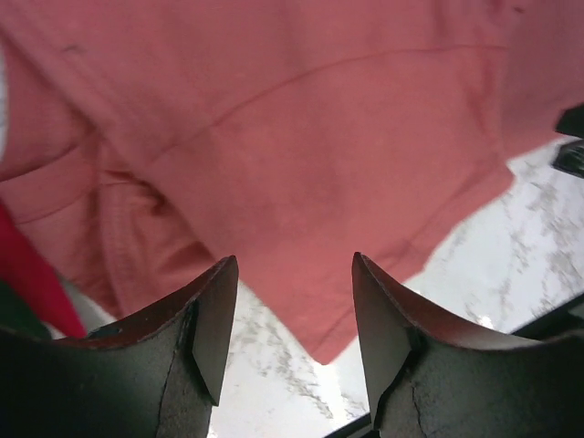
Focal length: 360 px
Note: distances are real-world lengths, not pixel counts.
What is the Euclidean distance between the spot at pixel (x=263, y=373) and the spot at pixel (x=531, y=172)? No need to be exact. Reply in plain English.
The distance from the spot at pixel (x=263, y=373) to the spot at pixel (x=531, y=172) is 255mm.
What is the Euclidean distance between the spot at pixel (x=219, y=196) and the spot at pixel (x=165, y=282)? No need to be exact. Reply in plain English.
The distance from the spot at pixel (x=219, y=196) to the spot at pixel (x=165, y=282) is 56mm.
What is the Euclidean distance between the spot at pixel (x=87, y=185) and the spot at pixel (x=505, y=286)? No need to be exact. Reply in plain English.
The distance from the spot at pixel (x=87, y=185) to the spot at pixel (x=505, y=286) is 318mm.
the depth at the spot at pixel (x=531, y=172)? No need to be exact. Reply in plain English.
The range from the camera to the spot at pixel (x=531, y=172) is 281mm.
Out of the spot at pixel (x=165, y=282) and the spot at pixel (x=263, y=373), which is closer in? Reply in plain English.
Between the spot at pixel (x=165, y=282) and the spot at pixel (x=263, y=373), the one closer to the camera is the spot at pixel (x=165, y=282).
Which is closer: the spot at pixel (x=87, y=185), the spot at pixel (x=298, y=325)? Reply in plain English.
Comparing the spot at pixel (x=87, y=185) with the spot at pixel (x=298, y=325), the nearer to the camera is the spot at pixel (x=87, y=185).
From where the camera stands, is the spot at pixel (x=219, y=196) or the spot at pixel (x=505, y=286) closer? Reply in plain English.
The spot at pixel (x=219, y=196) and the spot at pixel (x=505, y=286) differ in depth, and the closer of them is the spot at pixel (x=219, y=196).
